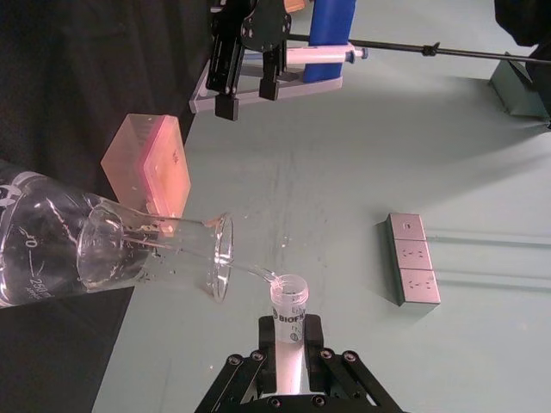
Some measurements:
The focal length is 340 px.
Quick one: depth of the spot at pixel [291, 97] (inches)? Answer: 49.0 inches.
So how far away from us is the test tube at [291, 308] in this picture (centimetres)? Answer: 14.6 centimetres.
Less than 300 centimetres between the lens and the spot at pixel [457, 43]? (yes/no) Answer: Yes.
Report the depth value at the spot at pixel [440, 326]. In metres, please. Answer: 0.776 metres.
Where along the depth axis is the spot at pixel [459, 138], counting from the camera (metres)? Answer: 1.166 metres.
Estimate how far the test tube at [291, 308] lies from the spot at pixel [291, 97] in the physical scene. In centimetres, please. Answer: 118.7 centimetres.
